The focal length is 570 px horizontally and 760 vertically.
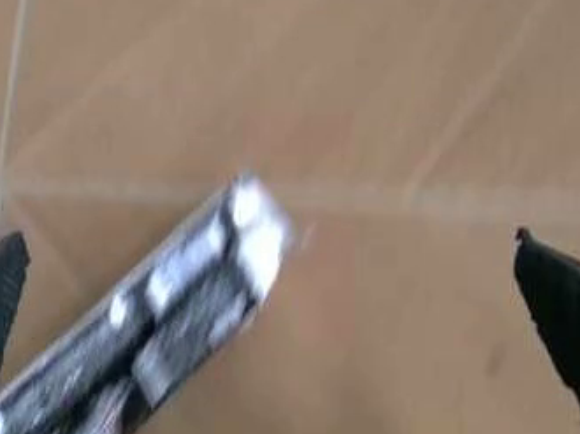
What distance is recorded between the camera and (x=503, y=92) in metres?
0.375

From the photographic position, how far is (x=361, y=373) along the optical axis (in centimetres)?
28.1

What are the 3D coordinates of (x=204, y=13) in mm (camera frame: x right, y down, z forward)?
(-53, -93, 348)

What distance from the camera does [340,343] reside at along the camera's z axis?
0.935ft

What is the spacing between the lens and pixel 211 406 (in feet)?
0.846

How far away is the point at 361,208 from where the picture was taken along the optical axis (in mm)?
318

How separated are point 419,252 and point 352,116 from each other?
7.1 centimetres

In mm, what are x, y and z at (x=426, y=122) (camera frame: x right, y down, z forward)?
(79, -41, 352)

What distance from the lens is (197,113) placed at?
1.045ft

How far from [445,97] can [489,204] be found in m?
0.058

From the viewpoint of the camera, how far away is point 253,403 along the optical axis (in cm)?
26.3

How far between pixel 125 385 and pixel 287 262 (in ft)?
0.327

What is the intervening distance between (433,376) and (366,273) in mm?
50

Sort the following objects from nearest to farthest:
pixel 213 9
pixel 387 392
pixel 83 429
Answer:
pixel 83 429, pixel 387 392, pixel 213 9

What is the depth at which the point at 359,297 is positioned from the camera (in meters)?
0.297

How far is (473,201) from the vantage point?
337 mm

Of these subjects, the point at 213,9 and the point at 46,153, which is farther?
the point at 213,9

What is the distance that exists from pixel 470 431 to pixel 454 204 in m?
0.096

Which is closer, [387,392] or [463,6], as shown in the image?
[387,392]

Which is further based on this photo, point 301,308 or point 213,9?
point 213,9

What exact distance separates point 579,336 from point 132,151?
239mm

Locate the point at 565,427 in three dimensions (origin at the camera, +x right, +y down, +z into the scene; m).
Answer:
(0.133, 0.078, 0.295)

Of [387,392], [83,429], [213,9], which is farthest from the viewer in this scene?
[213,9]
